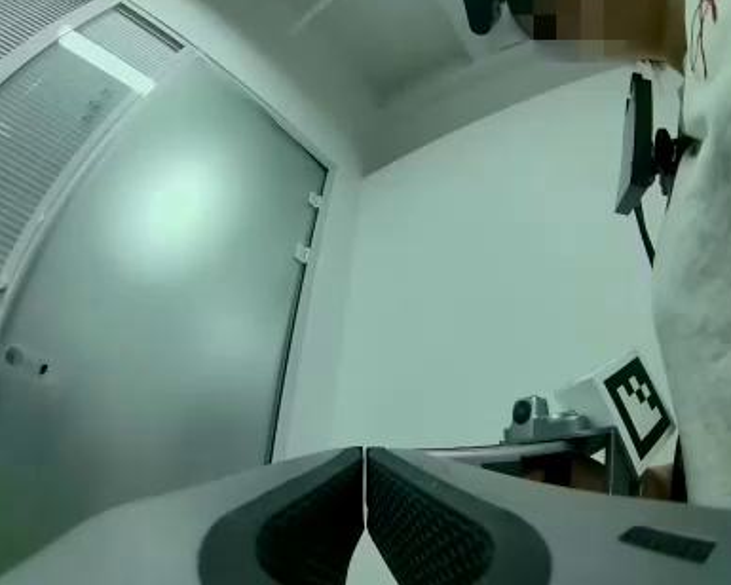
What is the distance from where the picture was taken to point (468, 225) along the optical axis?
112.2 centimetres

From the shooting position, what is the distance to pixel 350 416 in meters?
1.04

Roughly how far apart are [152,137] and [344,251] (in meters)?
0.94

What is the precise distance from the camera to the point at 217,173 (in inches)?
37.67

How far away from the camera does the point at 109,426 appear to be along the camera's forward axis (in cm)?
53.8

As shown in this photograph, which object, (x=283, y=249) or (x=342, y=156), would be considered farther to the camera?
(x=342, y=156)

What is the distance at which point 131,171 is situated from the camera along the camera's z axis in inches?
27.89

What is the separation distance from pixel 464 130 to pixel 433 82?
4.071 feet

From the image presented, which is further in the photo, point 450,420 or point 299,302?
point 299,302

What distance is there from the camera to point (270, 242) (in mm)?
1096

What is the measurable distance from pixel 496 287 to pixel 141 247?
1.13m

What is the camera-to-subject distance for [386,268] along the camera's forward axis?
50.30 inches

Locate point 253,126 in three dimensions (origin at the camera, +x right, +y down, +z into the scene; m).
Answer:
(-0.489, -0.738, 1.130)

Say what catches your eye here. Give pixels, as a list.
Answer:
- glass door (137, 342)

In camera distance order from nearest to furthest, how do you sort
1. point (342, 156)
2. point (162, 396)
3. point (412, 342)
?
point (162, 396) → point (412, 342) → point (342, 156)

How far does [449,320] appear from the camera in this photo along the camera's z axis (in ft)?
3.26

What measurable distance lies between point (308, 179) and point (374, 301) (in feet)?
2.25

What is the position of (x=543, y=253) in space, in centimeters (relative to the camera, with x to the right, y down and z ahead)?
(60.4, -13.8, 88.2)
